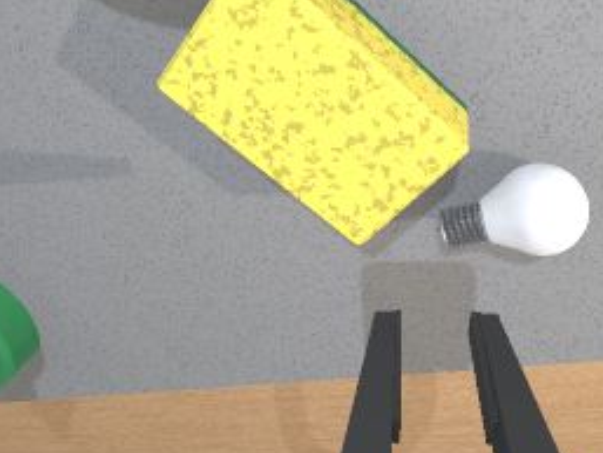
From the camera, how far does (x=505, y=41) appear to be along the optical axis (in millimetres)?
137

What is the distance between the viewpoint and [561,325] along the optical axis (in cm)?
20.1

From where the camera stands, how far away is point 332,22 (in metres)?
0.120

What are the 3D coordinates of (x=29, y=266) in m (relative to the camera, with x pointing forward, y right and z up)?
(0.288, -0.139, -0.017)

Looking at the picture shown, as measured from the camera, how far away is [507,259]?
0.190 meters

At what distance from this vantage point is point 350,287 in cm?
22.8

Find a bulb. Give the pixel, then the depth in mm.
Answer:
(522, 212), 142 mm

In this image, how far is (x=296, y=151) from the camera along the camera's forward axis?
0.483 feet

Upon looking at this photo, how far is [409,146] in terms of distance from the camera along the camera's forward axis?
13.3 cm

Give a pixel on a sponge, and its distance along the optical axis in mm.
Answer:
[315,92], 133 mm

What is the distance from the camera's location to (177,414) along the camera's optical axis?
2069 millimetres
